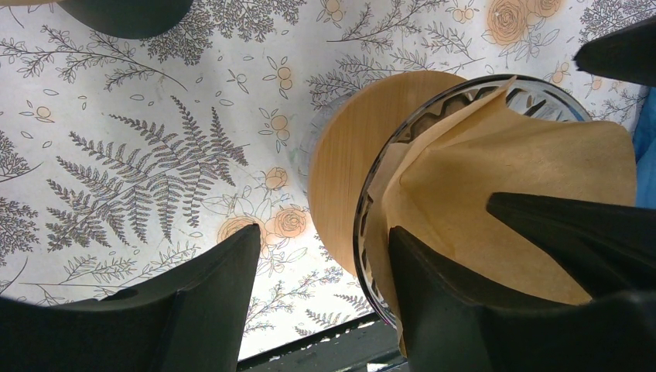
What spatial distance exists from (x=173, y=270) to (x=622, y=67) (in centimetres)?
18.8

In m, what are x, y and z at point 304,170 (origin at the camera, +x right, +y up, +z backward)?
(-0.020, 0.016, -0.271)

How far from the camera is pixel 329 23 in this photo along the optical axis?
24.7 cm

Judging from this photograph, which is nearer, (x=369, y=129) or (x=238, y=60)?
(x=369, y=129)

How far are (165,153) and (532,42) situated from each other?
320 millimetres

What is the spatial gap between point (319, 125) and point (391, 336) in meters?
0.223

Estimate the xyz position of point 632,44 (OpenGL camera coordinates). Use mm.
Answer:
(119, 57, -130)

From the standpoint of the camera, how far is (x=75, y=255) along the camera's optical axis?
0.246m

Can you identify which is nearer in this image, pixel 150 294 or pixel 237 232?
pixel 150 294

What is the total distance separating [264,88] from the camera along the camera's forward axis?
0.248 metres

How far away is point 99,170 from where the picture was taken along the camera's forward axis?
0.773 ft

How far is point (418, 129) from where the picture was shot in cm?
11.7

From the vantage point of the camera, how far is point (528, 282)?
12.9cm

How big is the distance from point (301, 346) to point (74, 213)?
0.219 metres

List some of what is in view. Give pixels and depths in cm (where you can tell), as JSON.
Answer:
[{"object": "glass dripper", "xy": [359, 232]}, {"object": "brown paper coffee filter", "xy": [510, 186], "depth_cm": 12.5}]

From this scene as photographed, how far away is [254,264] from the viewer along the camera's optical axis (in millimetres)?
145

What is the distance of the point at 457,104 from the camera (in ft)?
0.378

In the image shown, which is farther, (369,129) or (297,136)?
(297,136)
